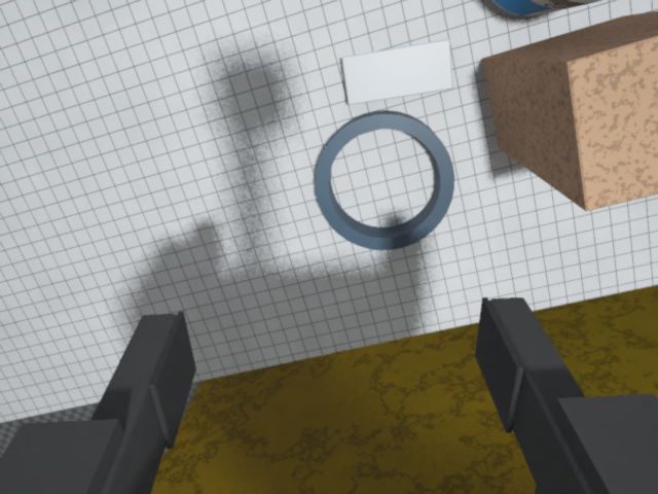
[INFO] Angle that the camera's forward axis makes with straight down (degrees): 21
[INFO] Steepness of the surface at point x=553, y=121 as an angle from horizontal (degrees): 90
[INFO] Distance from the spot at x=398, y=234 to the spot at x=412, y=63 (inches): 4.5
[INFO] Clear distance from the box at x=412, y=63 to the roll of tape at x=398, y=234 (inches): 0.3
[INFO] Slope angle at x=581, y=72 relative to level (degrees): 0
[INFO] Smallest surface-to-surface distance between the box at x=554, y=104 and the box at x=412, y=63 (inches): 0.9
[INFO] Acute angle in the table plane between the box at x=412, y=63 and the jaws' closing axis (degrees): 6
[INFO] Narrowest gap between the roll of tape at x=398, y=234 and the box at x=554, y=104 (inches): 1.4
